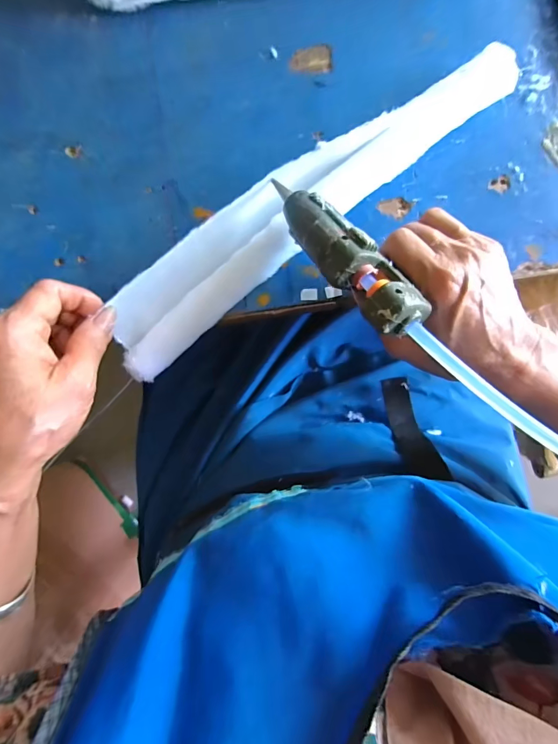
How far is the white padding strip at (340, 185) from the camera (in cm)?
25.6
